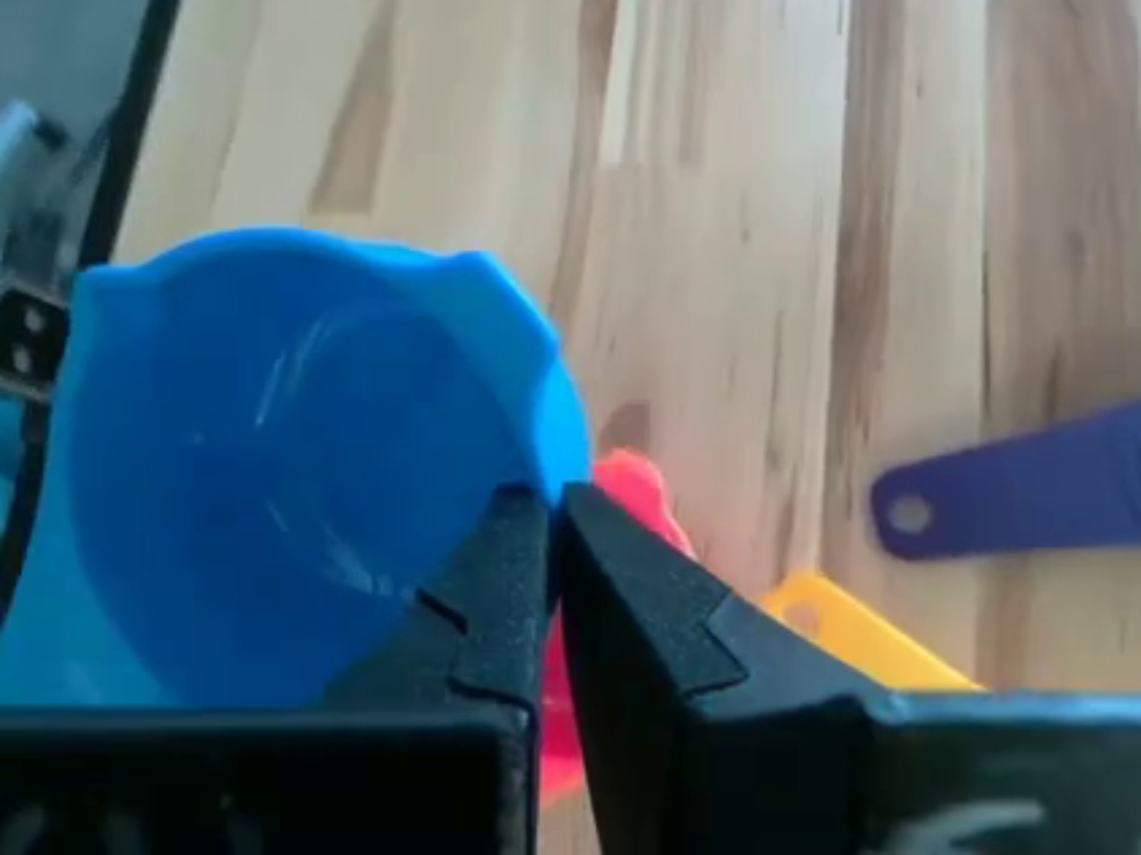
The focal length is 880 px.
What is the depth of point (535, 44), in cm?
36.4
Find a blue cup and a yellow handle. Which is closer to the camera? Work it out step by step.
Blue cup: at (319, 384), depth ≈ 13.6 cm
Yellow handle: at (810, 602), depth ≈ 24.6 cm
Comparison: 13.6 < 24.6
Answer: blue cup
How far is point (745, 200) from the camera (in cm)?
31.4
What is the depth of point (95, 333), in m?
0.119
